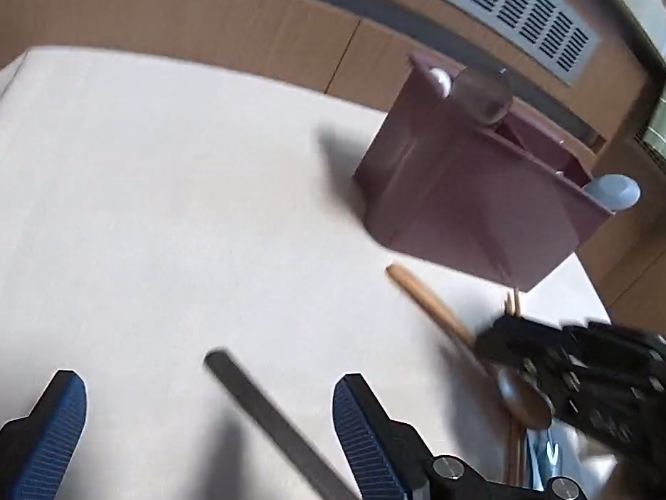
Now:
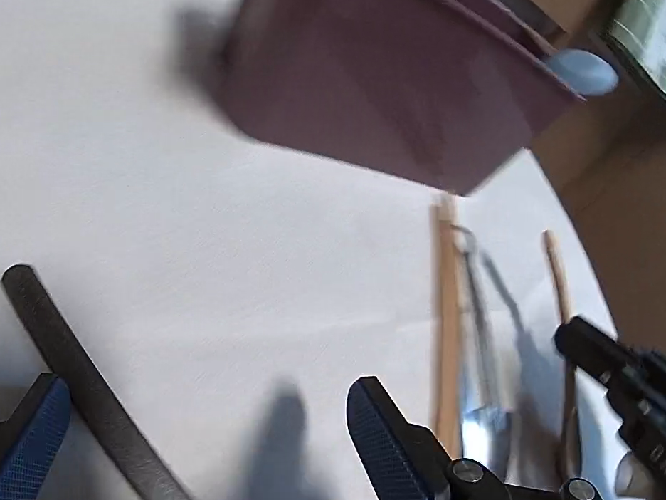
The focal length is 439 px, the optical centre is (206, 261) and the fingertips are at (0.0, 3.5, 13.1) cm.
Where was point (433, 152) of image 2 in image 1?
[508, 261]
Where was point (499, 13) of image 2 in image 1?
[557, 147]
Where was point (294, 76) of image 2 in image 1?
[424, 207]
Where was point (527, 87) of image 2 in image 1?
[577, 212]
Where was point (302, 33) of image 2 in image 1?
[432, 177]
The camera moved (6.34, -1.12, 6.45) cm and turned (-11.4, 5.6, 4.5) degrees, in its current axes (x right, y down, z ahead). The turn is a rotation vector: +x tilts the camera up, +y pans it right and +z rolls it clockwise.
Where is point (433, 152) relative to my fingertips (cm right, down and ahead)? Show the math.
In image 1: (508, 261)
Lens distortion: too large to triangulate
Estimated depth ≈ 20.3 cm
Right of the camera ≈ 11.9 cm
Down from the camera ≈ -5.7 cm
From the fingertips = (right, down, depth) - fingertips = (11.9, -5.7, 20.3) - (0.0, 3.5, 13.1) = (11.9, -9.2, 7.2) cm
If I closed now, would that point be between the fingertips? no
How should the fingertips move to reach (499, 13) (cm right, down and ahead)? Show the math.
In image 1: (557, 147)
Lens distortion: too large to triangulate
Estimated depth ≈ 19.3 cm
Right of the camera ≈ 18.1 cm
Down from the camera ≈ -15.3 cm
From the fingertips = (right, down, depth) - fingertips = (18.1, -15.3, 19.3) - (0.0, 3.5, 13.1) = (18.1, -18.8, 6.2) cm
If I closed now, would that point be between the fingertips? no
